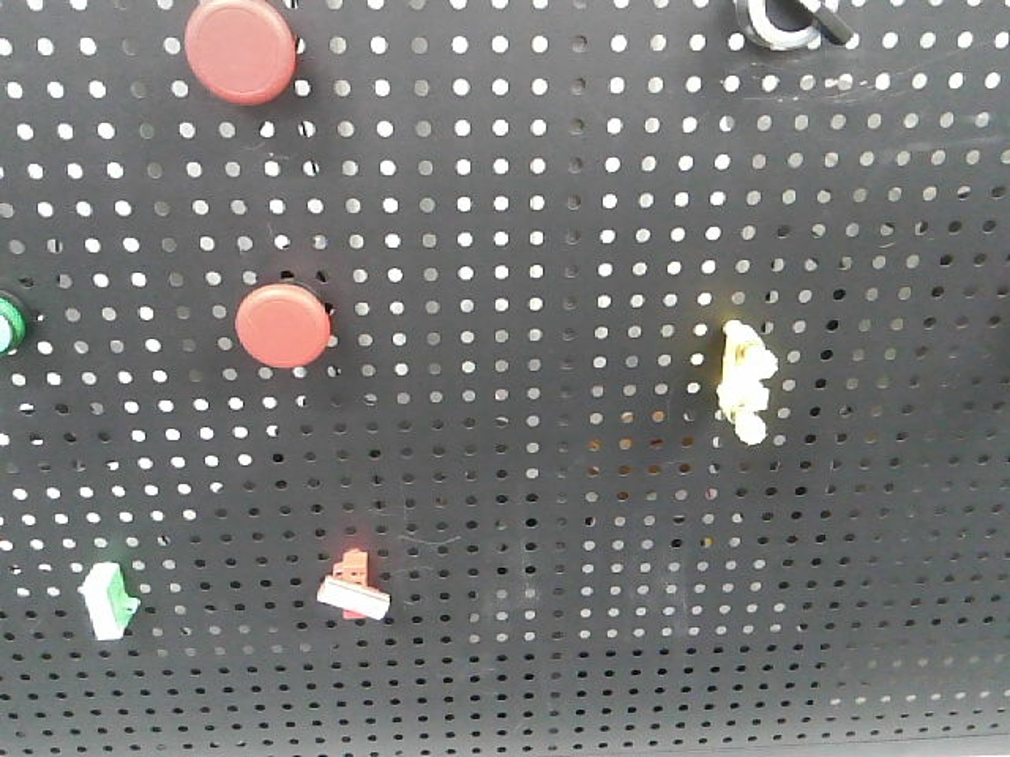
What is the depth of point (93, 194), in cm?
32.4
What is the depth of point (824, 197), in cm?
34.4
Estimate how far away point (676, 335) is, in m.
0.368
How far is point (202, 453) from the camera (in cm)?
38.2
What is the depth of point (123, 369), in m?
0.361
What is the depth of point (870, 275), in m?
0.363
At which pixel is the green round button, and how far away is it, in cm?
(13, 319), 33.2 cm
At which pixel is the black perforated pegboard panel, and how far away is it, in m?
(529, 234), 0.342 m
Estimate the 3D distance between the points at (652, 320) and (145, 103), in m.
0.234
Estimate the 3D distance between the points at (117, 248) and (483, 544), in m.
0.229
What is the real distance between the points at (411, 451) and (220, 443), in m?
0.093
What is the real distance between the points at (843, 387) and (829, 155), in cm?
11.9
